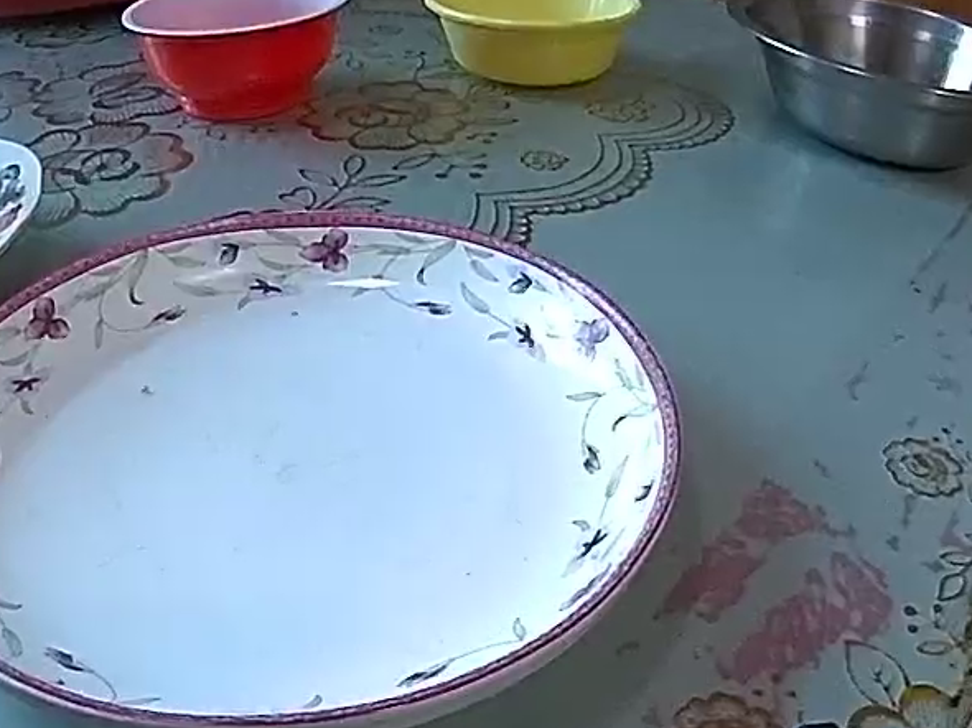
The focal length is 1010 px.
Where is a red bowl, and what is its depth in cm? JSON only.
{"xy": [236, 43], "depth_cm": 45.4}
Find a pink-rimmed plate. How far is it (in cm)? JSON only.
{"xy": [280, 476], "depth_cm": 27.6}
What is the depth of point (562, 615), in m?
0.212
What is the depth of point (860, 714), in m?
0.209
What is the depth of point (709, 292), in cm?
35.1
